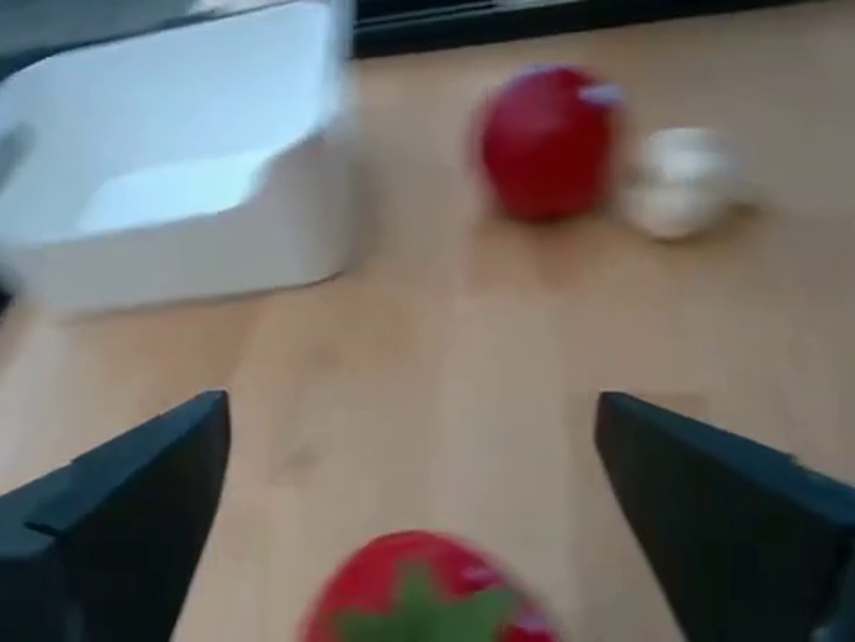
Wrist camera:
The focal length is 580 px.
If a perception system reported the red tomato at (547, 118)'s side relative to the gripper in the camera view with left and right swapped by a bug, which side would it report, right or left?
Answer:
Left
Reading the photo as a north-up map, which of the red tomato at (547, 118) or the green calyx would you reach first when walking in from its southern edge?
Answer:
The green calyx
Compared with the green calyx, does the red tomato at (547, 118) need the focus ring turned more toward minimum focus?
Answer:
No
Pulled directly away from the camera, would the green calyx lead the way ahead of the red tomato at (547, 118)?
Answer:
No
